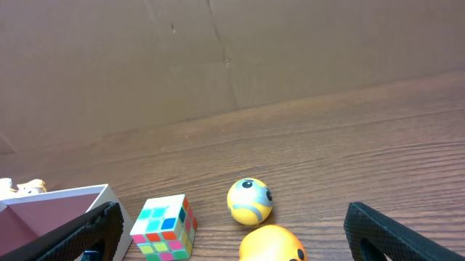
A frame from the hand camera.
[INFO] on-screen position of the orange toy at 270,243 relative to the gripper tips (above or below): below
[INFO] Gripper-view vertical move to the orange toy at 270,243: down
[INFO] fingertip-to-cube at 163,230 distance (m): 0.20
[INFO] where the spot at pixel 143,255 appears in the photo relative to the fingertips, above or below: below
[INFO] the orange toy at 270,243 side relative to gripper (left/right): right
